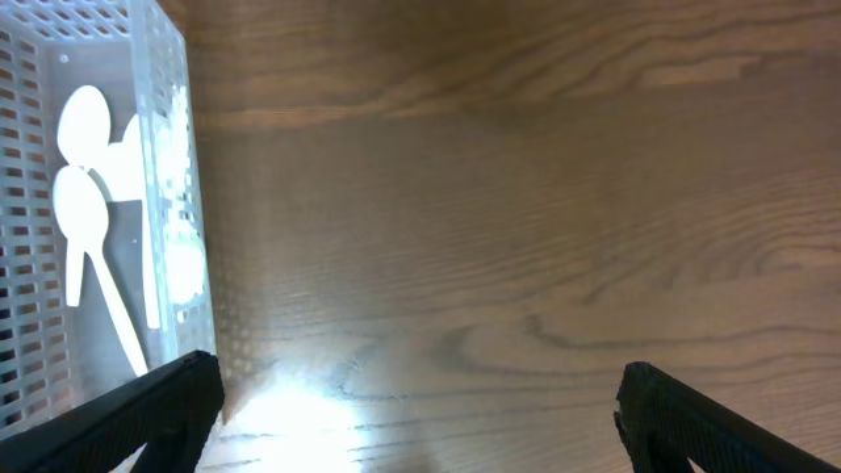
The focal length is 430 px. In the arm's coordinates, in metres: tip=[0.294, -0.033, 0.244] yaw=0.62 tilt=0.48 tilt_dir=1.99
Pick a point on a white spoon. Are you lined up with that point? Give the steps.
White spoon: pixel (80, 208)
Spot straight below the gripper: (386, 289)
Offset right in the picture ≈ -0.231 m
Offset up in the picture ≈ 0.062 m
Picture right, in the arm's axes = (cos(yaw), sin(yaw)) = (cos(0.62), sin(0.62)) = (0.814, 0.581)
Picture up, in the arm's axes = (-sin(yaw), cos(yaw)) = (-0.581, 0.814)
Move = offset right × picture right + offset up × picture up = -0.231 × (0.814, 0.581) + 0.062 × (-0.581, 0.814) = (-0.224, -0.084) m
Target = tip + move = (0.294, -0.033) + (-0.224, -0.084) = (0.070, -0.117) m
Length of the move = √((-0.224)² + (-0.084)²) = 0.239 m
Lined up (within 0.02 m)? 0.239 ≥ 0.02, so no
